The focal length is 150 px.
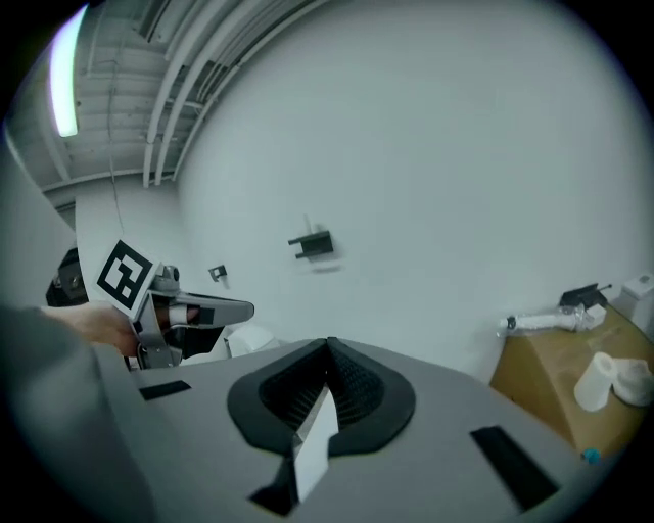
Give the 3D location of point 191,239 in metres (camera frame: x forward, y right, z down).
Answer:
(1.539, -1.676, -0.290)

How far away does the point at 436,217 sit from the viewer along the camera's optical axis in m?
0.455

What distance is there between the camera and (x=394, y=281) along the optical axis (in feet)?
1.921

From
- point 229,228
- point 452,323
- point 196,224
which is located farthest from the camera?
point 196,224

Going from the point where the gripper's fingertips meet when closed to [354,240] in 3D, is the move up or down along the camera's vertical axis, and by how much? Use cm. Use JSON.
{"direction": "up", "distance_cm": 14.5}

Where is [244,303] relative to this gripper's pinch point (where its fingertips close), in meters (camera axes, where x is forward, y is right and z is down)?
(0.084, -0.104, 0.002)

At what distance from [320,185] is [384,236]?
34.6 centimetres

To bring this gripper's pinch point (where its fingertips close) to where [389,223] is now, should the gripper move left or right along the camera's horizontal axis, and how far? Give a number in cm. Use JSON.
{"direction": "right", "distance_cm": 23.7}

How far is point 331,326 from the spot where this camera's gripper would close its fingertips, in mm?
757

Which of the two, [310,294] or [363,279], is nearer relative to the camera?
[363,279]

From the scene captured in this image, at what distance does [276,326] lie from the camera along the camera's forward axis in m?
1.069

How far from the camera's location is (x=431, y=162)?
41.1 centimetres

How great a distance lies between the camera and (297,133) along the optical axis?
593mm

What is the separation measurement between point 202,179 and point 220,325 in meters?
1.647

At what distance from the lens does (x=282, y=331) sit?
1048mm

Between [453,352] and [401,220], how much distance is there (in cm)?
63.1

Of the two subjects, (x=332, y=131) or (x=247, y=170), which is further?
(x=247, y=170)

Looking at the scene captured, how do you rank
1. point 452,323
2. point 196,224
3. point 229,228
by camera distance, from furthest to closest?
point 196,224 > point 229,228 > point 452,323

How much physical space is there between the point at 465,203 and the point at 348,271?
514 millimetres

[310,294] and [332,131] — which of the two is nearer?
[332,131]

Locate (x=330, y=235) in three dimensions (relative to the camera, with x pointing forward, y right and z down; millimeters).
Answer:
(667, 13, -120)

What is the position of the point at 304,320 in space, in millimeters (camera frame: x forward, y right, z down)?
(898, -142, 347)

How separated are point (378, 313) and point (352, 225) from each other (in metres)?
0.400

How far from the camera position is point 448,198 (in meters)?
0.421

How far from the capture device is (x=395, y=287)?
1.934 ft

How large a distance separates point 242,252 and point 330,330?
2.606 feet

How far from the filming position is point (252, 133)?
711 millimetres
